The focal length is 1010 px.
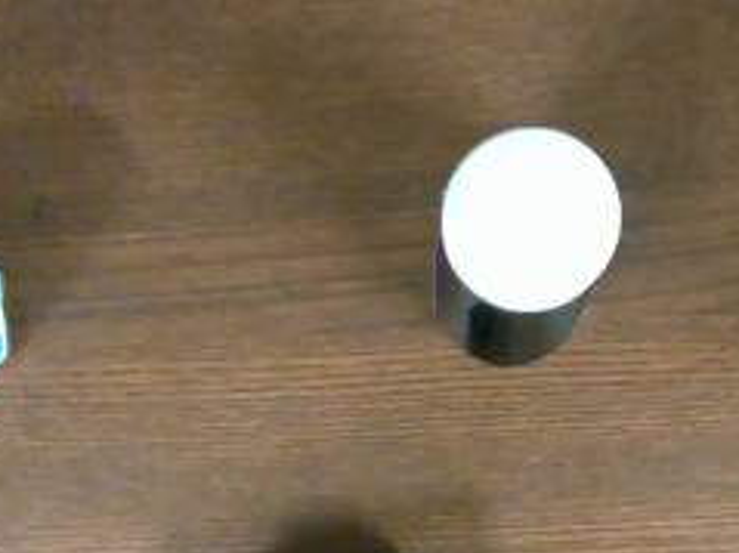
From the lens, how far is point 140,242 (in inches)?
11.24

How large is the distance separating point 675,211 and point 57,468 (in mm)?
181

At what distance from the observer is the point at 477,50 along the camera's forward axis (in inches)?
10.97

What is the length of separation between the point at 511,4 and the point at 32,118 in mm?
135

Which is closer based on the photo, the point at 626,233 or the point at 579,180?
the point at 579,180

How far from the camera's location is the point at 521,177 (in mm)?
162

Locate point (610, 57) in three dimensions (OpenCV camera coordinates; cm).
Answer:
(6.8, -6.1, 27.4)

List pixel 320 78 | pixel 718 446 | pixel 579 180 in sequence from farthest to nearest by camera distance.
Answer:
pixel 320 78 → pixel 718 446 → pixel 579 180

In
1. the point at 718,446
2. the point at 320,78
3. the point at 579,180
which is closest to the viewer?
the point at 579,180

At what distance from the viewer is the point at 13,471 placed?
0.285 metres

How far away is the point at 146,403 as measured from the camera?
282mm

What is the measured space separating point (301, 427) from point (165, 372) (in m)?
0.040

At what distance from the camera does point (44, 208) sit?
0.949ft

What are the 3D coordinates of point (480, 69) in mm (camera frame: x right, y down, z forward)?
(32, -58, 278)

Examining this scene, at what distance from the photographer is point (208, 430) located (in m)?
0.279

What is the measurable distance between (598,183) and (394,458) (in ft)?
0.434

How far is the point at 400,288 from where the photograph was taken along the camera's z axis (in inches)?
10.87

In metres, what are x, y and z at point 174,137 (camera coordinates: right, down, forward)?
(-0.052, -0.038, 0.287)

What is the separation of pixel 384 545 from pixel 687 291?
10.7 cm

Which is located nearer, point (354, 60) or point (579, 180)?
point (579, 180)

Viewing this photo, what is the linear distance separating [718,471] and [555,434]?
0.151 feet

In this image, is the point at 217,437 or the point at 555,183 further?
the point at 217,437

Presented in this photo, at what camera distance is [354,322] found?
277mm
